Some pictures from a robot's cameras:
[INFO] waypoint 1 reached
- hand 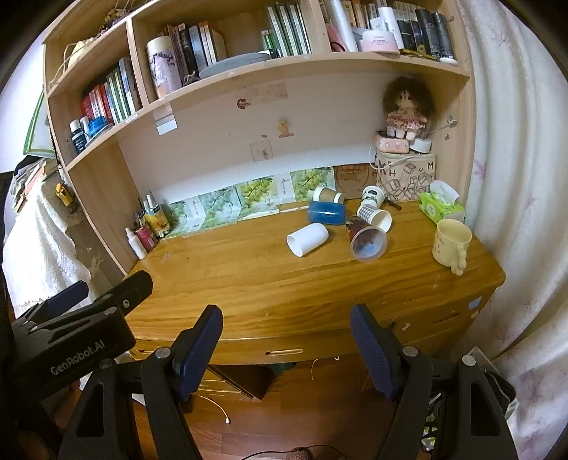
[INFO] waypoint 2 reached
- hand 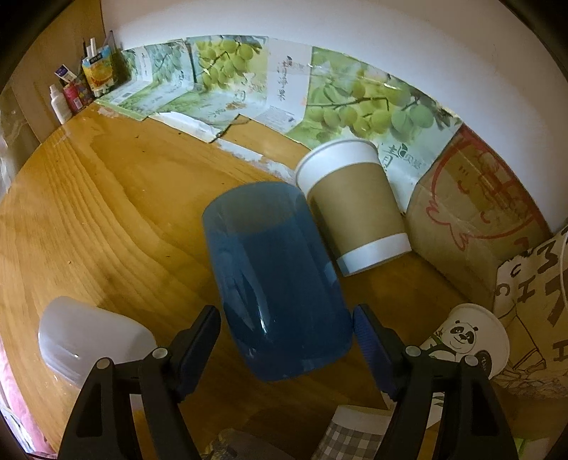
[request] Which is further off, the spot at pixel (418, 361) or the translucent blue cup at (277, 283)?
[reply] translucent blue cup at (277, 283)
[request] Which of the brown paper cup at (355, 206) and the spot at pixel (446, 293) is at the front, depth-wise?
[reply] brown paper cup at (355, 206)
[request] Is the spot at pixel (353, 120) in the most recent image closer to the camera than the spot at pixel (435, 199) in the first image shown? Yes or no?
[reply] Yes
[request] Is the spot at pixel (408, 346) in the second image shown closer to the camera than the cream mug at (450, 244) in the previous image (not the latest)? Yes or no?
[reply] Yes
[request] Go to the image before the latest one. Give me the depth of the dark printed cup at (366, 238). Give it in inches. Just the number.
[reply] 19.2
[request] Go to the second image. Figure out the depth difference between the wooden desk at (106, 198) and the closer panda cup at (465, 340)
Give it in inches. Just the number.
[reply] 3.1
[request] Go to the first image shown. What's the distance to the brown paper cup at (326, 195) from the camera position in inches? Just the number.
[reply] 26.5
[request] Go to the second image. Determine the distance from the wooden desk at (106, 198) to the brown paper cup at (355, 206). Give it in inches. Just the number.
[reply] 9.7
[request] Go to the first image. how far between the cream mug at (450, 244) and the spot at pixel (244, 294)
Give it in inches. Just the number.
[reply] 18.8
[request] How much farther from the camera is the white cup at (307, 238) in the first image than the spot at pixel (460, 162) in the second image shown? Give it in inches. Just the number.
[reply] 14.4
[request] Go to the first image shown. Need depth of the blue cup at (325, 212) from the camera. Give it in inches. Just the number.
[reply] 24.0
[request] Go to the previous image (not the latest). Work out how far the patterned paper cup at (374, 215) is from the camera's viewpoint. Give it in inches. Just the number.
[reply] 20.4
